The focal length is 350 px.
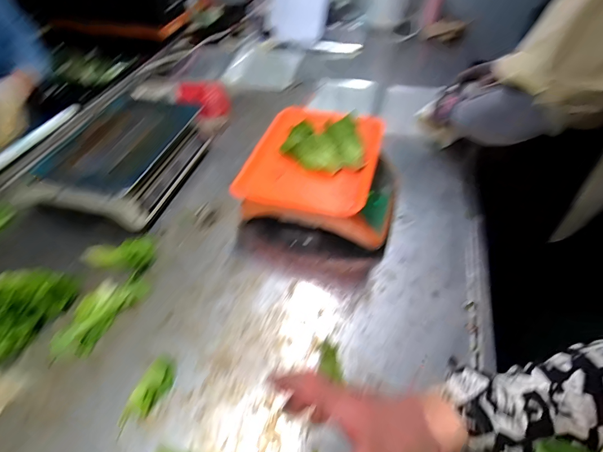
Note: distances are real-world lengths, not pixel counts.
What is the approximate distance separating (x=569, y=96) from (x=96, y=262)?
0.819m

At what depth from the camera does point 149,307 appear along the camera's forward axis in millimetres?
592

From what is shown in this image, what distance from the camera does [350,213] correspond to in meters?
0.572

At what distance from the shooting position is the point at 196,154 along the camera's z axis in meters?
0.877

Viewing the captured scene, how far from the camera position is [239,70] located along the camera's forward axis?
146.2 cm

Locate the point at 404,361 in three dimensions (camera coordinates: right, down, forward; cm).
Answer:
(15.7, 20.6, 53.3)

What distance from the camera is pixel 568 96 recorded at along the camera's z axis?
0.480m

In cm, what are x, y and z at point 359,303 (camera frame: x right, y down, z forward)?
(10.0, 13.3, 60.3)

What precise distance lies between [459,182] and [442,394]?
0.727 m

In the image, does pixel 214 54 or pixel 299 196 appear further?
pixel 214 54

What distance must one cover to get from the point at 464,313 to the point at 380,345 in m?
0.156

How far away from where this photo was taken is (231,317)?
0.573 m

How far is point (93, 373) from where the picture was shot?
20.82 inches

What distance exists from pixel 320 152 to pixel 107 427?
0.548m

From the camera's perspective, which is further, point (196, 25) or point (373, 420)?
point (196, 25)

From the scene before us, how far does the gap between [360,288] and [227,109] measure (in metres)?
0.751

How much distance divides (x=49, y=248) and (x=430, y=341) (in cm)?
103.3

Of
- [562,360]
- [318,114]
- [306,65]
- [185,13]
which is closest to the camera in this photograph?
[562,360]

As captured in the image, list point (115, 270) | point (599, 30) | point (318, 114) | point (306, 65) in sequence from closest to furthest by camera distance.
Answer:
point (599, 30) → point (115, 270) → point (318, 114) → point (306, 65)

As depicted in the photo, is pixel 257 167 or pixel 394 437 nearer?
pixel 394 437

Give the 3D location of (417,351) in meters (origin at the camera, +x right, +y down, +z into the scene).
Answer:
(0.179, 0.194, 0.542)

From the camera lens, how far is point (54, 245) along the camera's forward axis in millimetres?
1003

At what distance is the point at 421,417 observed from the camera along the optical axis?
0.307 meters
